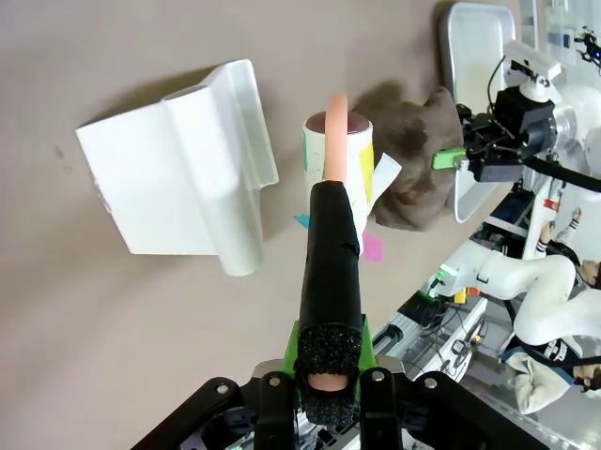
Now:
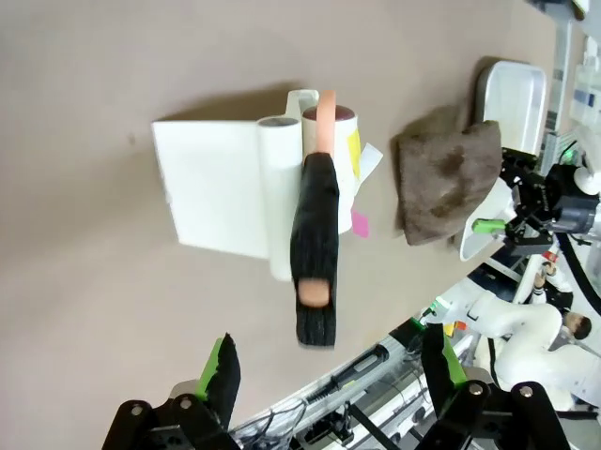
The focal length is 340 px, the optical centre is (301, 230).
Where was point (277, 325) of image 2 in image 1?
[266, 325]
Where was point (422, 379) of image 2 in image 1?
[442, 352]
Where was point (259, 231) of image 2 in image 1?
[203, 224]
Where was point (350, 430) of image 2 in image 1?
hidden
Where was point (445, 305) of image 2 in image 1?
[452, 272]
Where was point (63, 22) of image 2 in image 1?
out of view
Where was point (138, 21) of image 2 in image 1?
[44, 29]
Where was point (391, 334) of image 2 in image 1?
[400, 311]
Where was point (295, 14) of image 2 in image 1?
out of view
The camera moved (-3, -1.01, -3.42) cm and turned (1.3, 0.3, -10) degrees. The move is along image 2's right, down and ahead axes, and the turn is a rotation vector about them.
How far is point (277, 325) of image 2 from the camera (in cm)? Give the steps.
In image 1: (266, 325)
Lens distortion: small
Corrected for the turn = (266, 325) rotated by (-1.3, -0.3, 10) degrees = (247, 326)
Parallax in x = 247 - 277 = -30 px
Pixels from centre = 247 - 301 = -54 px
Depth = (focal length * move right - pixels from centre * move ahead) / parallax = (340 * (-3) - (-54) * (-3.42)) / (-30) = (-1020 - 184.68) / (-30) = -1204.68 / (-30) = 40.2 cm
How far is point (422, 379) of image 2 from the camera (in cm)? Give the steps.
In image 1: (442, 352)
Lens distortion: too large to triangulate
Estimated depth: about 104.1 cm
